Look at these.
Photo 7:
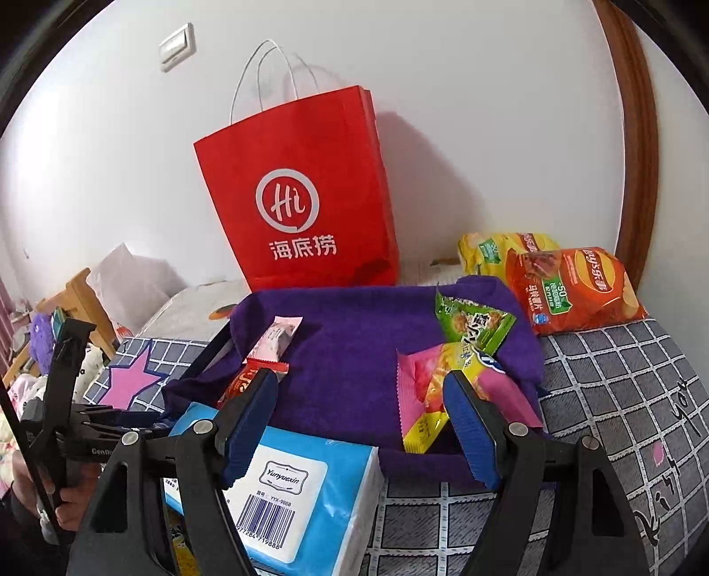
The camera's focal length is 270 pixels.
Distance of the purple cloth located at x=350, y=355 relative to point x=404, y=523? 178 millimetres
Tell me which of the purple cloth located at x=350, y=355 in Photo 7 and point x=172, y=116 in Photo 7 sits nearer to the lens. the purple cloth located at x=350, y=355 in Photo 7
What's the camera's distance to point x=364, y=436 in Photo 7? 198 millimetres
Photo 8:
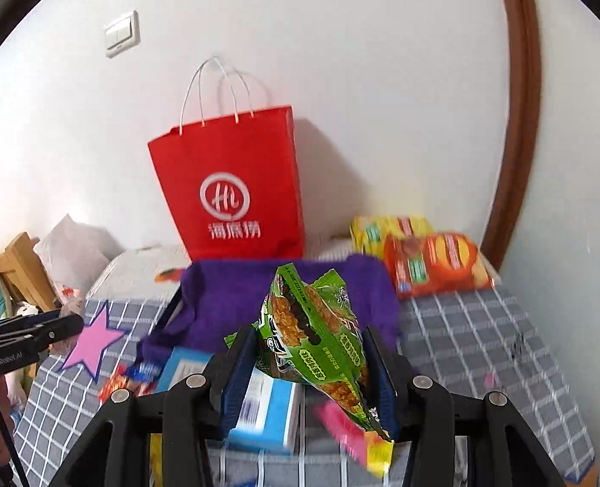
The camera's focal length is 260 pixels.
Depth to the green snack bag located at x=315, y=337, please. 83 millimetres
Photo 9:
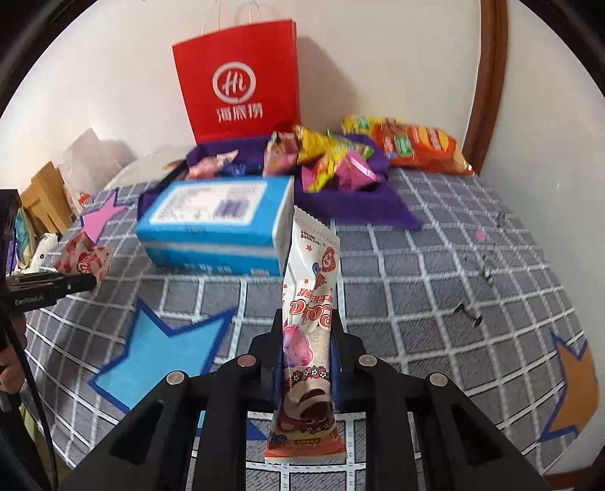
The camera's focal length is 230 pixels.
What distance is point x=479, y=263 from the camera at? 211 millimetres
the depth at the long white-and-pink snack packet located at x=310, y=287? 100 millimetres
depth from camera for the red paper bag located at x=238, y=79 317 millimetres
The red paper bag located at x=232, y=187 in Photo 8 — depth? 395 millimetres
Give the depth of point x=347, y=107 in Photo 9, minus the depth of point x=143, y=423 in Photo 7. 260 millimetres
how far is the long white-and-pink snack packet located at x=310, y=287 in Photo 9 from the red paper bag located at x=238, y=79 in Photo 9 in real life 417 millimetres
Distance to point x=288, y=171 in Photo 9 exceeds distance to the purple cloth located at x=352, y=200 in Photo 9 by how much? 68 millimetres
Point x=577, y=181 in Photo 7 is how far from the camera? 317 millimetres
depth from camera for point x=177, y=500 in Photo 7 108 millimetres
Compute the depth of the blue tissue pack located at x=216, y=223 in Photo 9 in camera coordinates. 184 millimetres
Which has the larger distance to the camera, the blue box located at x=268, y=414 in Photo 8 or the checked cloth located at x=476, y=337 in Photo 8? the checked cloth
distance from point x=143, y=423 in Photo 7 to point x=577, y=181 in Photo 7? 699 millimetres
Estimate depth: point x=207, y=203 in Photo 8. 415 millimetres
